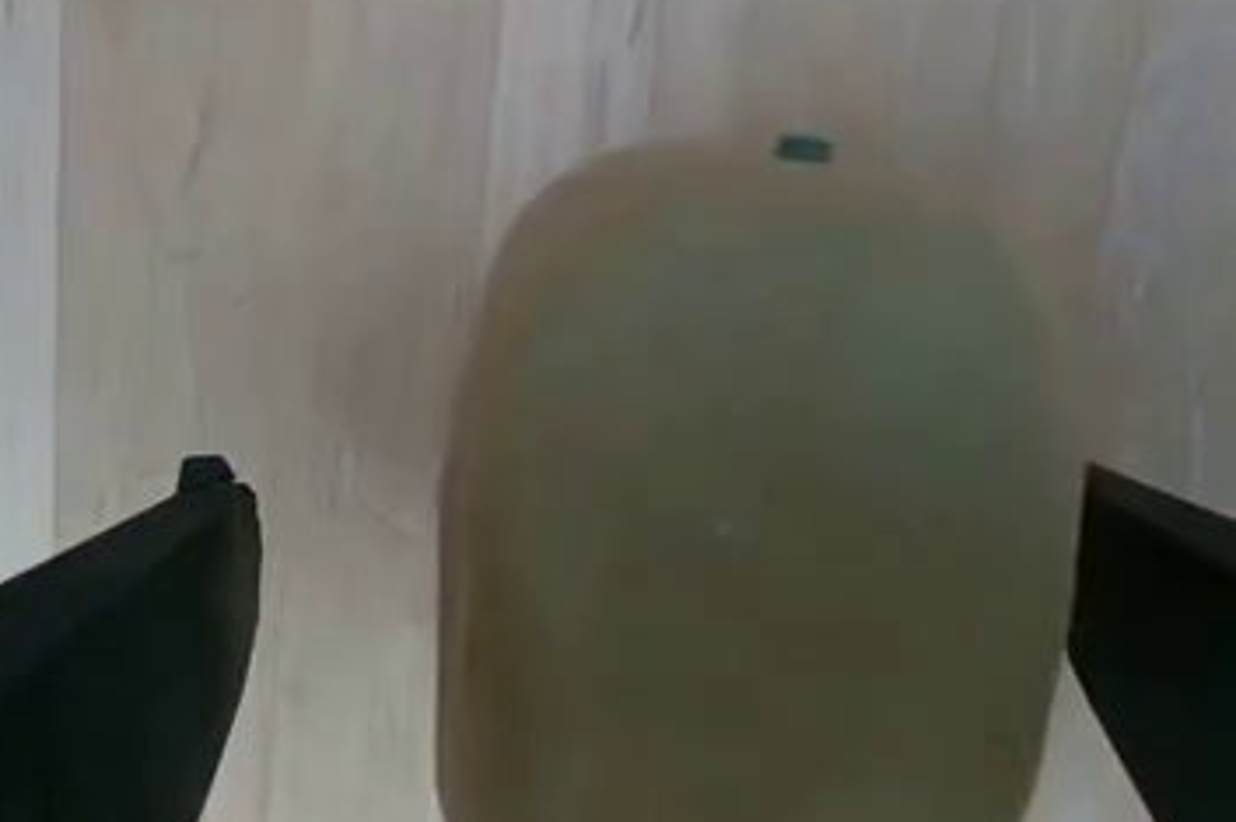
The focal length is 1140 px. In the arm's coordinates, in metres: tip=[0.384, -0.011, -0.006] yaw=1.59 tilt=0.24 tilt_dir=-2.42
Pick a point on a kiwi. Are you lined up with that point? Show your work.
Kiwi: pixel (747, 526)
Spot straight below the gripper: (650, 506)
Gap right in the image: about 0.008 m
Gap up in the image: about 0.011 m
Image right, in the arm's axes = (cos(yaw), sin(yaw)) = (cos(1.59), sin(1.59)) = (-0.019, 1.000)
Image up, in the arm's axes = (-sin(yaw), cos(yaw)) = (-1.000, -0.019)
Move = gap right * image right + gap up * image up = 0.008 * (-0.019, 1.000) + 0.011 * (-1.000, -0.019) = (-0.011, 0.008) m
New position = tip + move = (0.384, -0.011) + (-0.011, 0.008) = (0.373, -0.003) m
Length of the move = sqrt((-0.011)^2 + 0.008^2) = 0.014 m
Lined up (within 0.02 m)? 0.014 < 0.02, so yes
